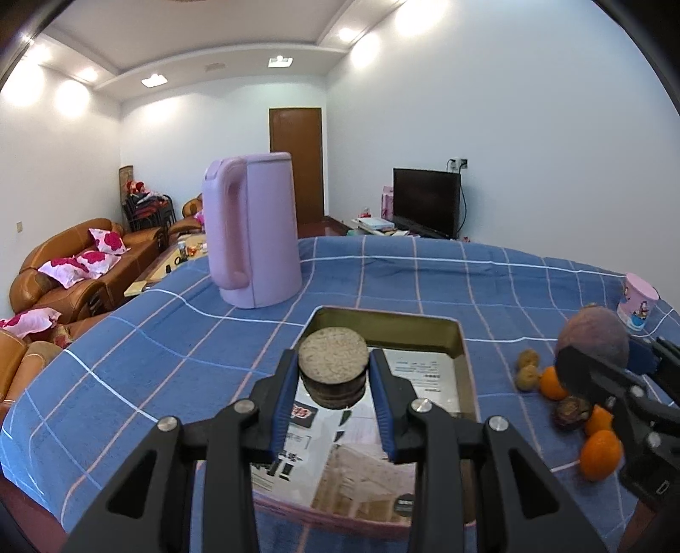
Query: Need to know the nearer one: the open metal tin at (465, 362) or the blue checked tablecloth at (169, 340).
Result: the open metal tin
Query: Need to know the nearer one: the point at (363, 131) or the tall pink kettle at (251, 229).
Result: the tall pink kettle at (251, 229)
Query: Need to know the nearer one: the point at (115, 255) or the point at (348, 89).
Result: the point at (115, 255)
